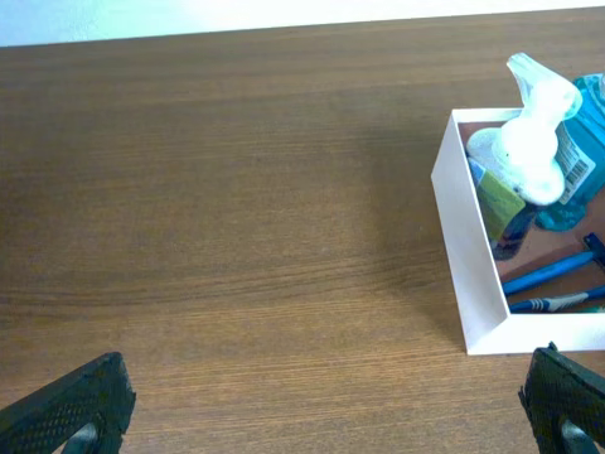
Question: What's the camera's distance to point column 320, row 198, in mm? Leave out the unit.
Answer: 420

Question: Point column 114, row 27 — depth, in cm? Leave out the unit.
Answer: 58.3

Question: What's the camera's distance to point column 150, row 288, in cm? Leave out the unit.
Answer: 37.8

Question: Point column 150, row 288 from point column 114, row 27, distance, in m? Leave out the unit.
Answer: 0.409

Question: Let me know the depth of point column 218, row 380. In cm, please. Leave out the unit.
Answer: 33.1

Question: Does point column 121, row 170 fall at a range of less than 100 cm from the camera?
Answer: Yes

